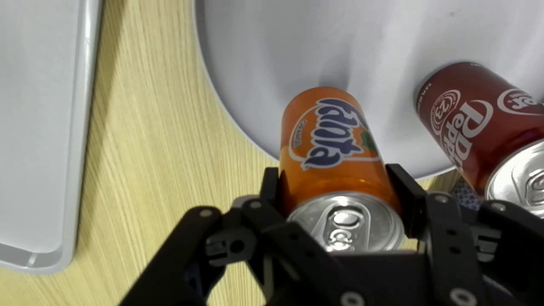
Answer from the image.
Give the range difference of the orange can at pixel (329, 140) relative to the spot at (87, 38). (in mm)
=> -68 mm
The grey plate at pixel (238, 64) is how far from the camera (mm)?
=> 234 mm
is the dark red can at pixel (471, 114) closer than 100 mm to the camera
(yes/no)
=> no
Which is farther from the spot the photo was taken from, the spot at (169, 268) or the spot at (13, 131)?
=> the spot at (13, 131)
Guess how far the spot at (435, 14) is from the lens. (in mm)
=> 212 mm
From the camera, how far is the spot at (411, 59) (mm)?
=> 228 mm
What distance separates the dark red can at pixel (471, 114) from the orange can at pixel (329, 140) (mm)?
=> 93 mm
